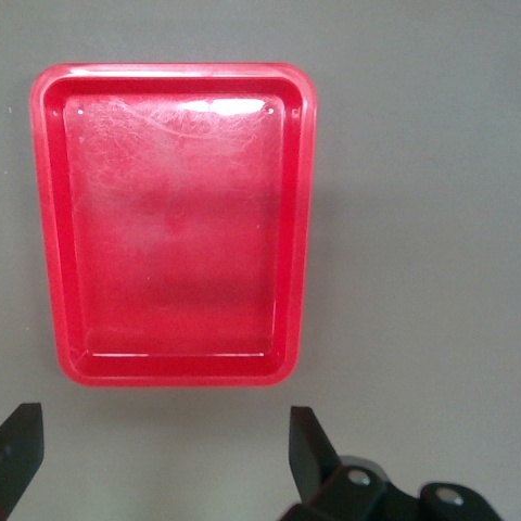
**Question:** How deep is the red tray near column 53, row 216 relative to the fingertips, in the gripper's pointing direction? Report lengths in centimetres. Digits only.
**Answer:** 26.1

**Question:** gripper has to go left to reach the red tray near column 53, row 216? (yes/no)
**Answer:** yes

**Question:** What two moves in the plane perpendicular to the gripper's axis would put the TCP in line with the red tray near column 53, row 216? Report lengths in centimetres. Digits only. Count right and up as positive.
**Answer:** (-12.9, 7.5)

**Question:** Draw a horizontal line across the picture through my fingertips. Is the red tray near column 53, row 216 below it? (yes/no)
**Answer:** no

